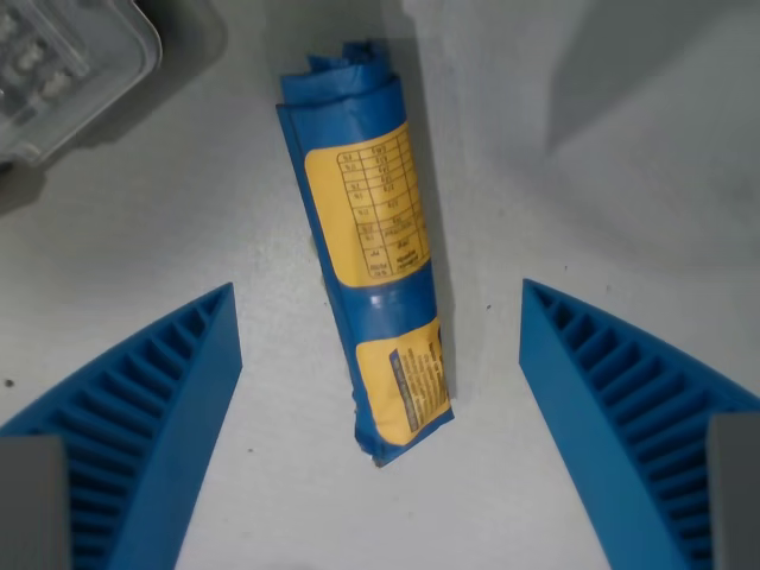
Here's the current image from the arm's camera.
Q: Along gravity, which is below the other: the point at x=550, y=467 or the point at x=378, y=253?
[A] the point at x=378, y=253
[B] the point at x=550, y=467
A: B
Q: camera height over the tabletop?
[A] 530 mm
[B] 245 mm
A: B
